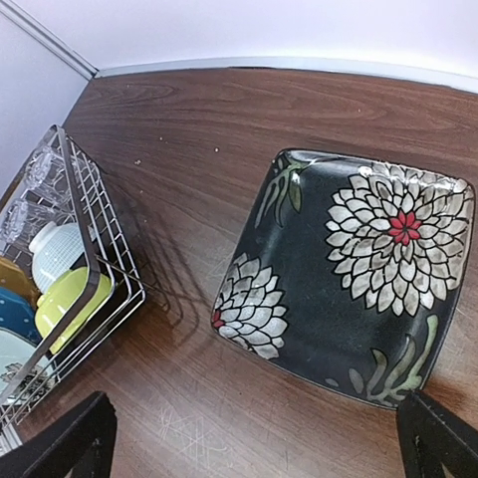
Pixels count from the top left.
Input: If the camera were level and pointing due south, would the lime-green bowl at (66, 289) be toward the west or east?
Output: east
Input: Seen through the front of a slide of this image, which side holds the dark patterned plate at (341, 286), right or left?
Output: right
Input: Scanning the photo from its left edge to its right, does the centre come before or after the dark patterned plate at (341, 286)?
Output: before
